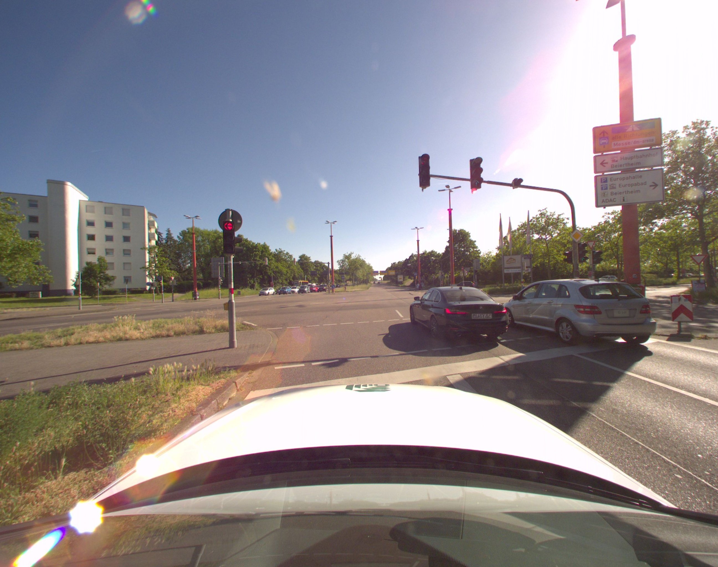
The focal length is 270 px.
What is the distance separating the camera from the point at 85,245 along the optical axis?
5235 centimetres

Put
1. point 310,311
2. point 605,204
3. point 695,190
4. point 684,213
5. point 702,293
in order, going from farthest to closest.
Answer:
point 684,213 > point 695,190 > point 702,293 > point 310,311 > point 605,204

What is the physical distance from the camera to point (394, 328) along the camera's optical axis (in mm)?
9350

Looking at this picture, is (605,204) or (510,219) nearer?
(605,204)

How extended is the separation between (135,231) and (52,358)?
6552 cm

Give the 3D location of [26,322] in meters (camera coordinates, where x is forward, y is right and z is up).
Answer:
(15.61, -19.62, -2.35)

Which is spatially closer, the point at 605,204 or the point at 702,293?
the point at 605,204

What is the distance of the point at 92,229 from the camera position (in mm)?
52938

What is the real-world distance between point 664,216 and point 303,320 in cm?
3672

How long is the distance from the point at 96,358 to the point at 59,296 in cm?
6292

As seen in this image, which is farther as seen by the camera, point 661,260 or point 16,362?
point 661,260

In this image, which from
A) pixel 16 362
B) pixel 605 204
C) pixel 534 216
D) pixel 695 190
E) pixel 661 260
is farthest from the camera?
pixel 661 260

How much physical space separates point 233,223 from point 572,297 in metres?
8.51

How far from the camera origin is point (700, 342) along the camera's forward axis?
21.2ft

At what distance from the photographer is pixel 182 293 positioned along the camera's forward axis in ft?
182

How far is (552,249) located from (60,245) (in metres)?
79.8

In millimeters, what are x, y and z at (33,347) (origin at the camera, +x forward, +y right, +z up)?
(7770, -9555, -1881)

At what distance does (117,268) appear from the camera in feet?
179

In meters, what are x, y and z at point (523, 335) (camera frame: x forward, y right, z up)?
(7.59, 4.52, -1.50)

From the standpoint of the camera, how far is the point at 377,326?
9824mm

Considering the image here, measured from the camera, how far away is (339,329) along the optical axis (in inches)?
365

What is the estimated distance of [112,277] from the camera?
45.0 m

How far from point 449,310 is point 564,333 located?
2919 millimetres
